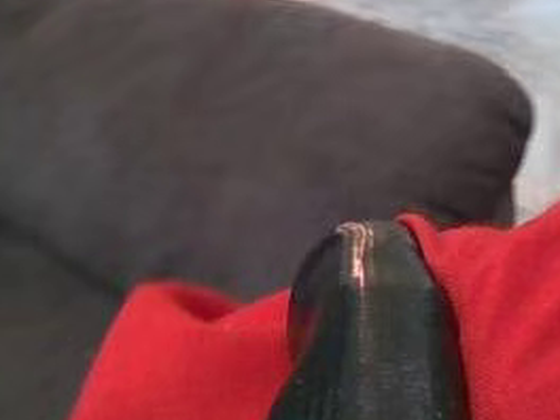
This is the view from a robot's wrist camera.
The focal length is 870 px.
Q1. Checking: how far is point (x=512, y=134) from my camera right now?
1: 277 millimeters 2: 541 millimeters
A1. 2

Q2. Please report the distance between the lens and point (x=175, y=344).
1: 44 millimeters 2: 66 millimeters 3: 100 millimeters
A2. 3

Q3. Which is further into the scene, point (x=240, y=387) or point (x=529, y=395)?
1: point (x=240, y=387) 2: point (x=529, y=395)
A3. 1

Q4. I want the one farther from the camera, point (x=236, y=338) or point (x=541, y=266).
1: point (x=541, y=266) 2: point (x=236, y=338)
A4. 2

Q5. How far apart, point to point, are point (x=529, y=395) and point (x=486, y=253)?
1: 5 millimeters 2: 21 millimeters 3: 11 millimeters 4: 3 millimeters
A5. 2

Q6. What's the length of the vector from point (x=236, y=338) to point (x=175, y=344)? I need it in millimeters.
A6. 7 millimeters

